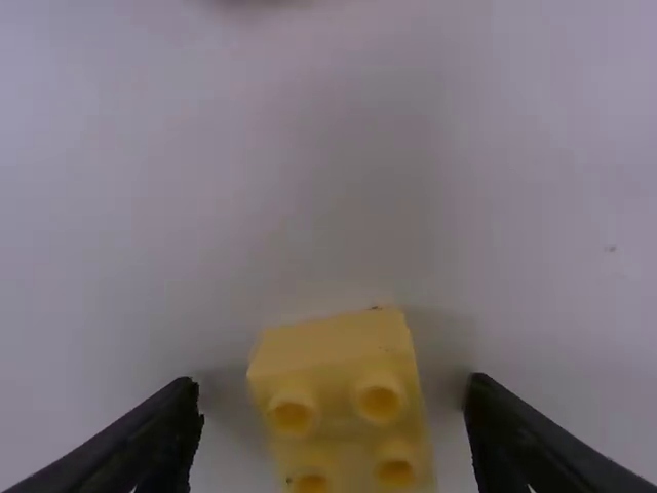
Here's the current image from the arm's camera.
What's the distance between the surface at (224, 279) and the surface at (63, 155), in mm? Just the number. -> 42
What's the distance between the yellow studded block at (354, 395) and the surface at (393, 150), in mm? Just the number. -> 48
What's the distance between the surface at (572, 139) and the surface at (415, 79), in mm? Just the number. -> 33
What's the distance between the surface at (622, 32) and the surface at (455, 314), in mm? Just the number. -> 62
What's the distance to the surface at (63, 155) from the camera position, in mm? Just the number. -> 83
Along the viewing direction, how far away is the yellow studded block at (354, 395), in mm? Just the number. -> 74
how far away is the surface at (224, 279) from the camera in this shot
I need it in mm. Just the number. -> 90
